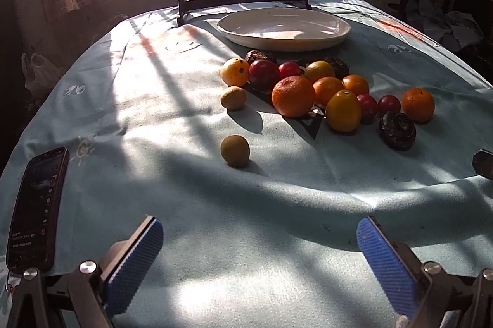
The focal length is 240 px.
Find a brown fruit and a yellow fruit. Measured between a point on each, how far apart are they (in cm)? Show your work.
Brown fruit: at (234, 97), depth ≈ 25.7 cm
Yellow fruit: at (344, 112), depth ≈ 21.8 cm
Offset across the image ≈ 11.1 cm
Depth offset = 25.7 - 21.8 = 3.9 cm
Total distance = √(offset across the image² + depth offset²) = √(11.1² + 3.9²) = 11.8 cm
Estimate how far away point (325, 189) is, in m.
0.19
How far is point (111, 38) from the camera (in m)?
0.48
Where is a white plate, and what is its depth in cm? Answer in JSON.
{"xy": [273, 28], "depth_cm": 45.2}
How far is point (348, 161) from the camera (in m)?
0.21
